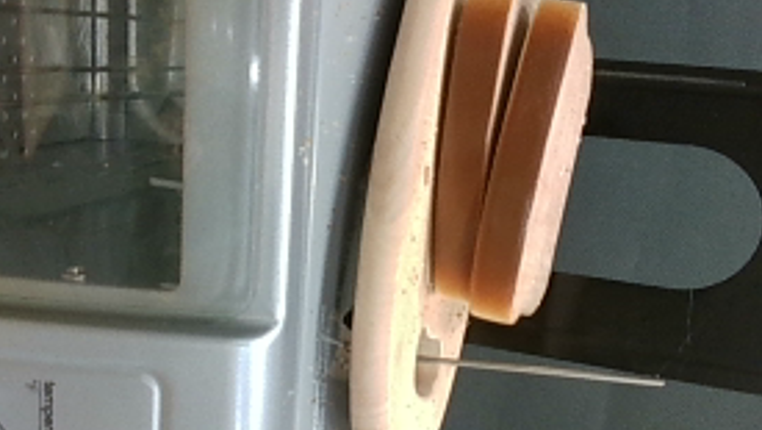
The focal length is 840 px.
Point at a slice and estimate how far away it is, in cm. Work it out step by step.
Pixel: (530, 178)
Endpoints: (498, 319), (569, 2)
Apparent size = √((569 - 498)² + (319 - 2)²) = 325 px
Real size ≈ 8.3 cm
Distance from the camera = focal length × real size / apparent size = 840 × 8.3 / 325 = 21.5 cm
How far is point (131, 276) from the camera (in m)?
0.196
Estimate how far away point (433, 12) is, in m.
0.209
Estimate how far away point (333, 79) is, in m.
0.195
